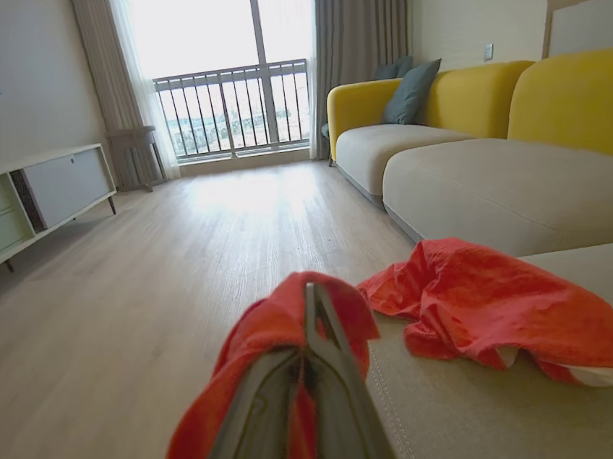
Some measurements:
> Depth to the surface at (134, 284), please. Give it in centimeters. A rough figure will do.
147
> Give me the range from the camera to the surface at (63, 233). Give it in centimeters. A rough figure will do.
232
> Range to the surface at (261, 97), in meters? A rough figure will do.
3.83
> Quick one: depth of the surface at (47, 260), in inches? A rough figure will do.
74
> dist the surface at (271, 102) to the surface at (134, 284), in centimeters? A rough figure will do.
290
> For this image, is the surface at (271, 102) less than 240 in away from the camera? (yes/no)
Yes
